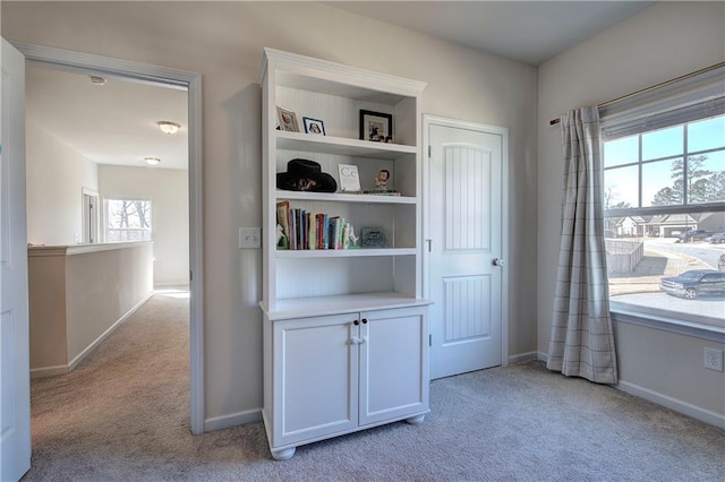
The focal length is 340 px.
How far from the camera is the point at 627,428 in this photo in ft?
6.56

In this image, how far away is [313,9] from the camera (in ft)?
7.28

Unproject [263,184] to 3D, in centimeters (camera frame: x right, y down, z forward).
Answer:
(-58, -33, 200)

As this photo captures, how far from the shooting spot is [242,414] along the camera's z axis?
2.07 metres

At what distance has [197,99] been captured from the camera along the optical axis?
6.41 ft

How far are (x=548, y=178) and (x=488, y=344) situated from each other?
1552 millimetres

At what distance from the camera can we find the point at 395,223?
241 cm

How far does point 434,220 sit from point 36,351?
3364mm

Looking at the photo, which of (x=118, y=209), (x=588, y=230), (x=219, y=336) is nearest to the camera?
(x=219, y=336)

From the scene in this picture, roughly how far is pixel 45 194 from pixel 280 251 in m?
5.03

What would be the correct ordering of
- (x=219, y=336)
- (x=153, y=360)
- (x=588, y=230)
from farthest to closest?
(x=153, y=360) → (x=588, y=230) → (x=219, y=336)

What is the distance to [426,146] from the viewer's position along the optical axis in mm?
2621

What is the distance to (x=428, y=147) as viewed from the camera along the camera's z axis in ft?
8.64

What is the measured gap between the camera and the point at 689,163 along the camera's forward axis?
7.10 ft

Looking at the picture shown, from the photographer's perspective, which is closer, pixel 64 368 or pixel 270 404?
pixel 270 404

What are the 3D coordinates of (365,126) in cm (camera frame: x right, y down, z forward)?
(2, -78, 230)

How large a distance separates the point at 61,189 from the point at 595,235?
23.2 ft

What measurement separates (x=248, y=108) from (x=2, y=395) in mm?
1833

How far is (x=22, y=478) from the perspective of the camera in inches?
62.6

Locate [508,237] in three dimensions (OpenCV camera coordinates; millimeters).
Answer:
(1281, -35, 2988)

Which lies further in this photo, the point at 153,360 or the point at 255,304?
the point at 153,360

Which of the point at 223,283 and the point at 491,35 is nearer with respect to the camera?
the point at 223,283

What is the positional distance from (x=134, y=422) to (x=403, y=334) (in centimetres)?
173
